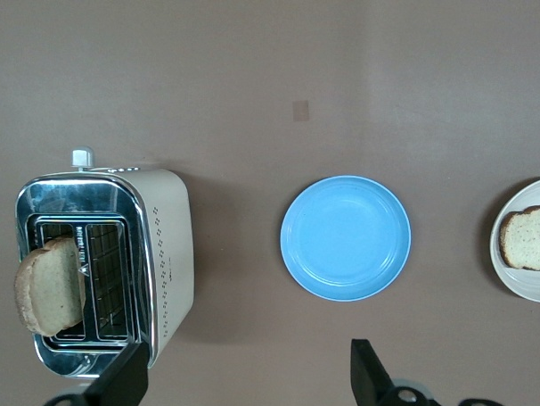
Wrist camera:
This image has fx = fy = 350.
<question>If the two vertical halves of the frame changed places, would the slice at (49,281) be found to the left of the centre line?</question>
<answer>No.</answer>
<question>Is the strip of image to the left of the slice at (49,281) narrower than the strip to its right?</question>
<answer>Yes.</answer>
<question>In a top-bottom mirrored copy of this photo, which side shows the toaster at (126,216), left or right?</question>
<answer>Left.</answer>
